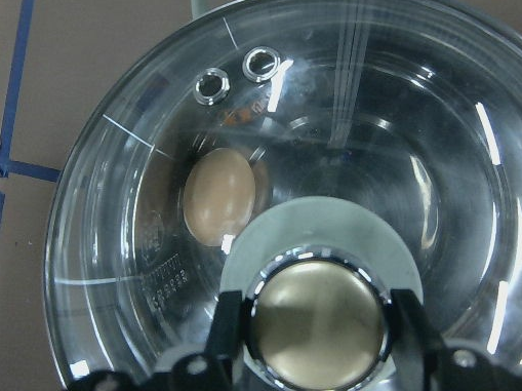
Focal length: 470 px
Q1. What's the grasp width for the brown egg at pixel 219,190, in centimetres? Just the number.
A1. 4.2

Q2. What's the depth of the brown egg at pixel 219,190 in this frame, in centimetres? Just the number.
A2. 26.5

